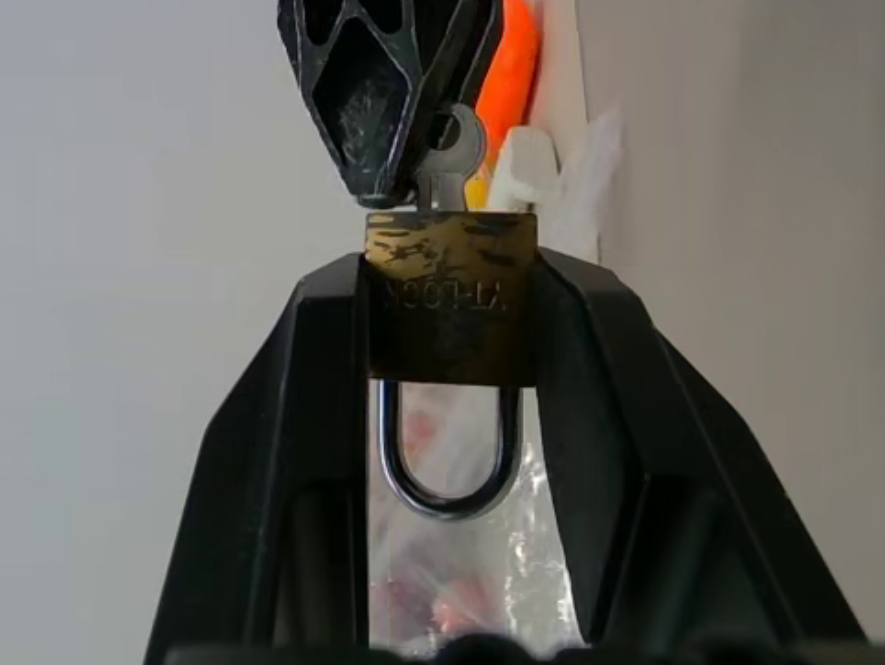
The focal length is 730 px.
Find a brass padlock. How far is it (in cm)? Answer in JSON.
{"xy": [450, 272], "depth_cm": 9.3}
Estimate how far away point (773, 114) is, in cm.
20.2
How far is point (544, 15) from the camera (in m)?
0.469
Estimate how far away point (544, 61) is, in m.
0.456
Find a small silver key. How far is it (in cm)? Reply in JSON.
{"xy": [447, 171], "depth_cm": 9.7}
